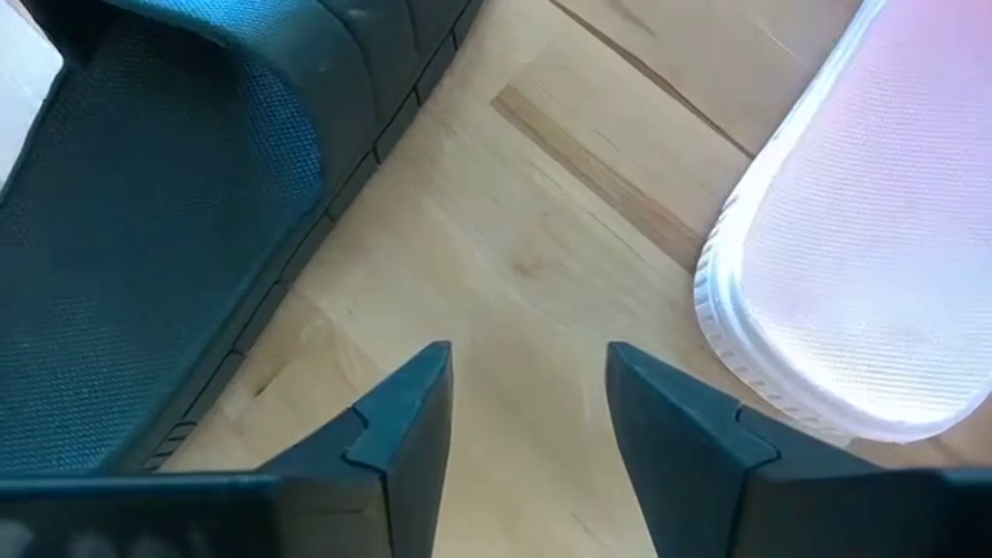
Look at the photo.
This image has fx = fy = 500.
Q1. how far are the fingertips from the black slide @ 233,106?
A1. 11.5 cm

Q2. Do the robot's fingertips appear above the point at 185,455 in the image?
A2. yes

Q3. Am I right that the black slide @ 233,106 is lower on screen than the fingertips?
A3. no

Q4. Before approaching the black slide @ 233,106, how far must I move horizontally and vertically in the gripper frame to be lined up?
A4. left 8.6 cm and up 5.2 cm

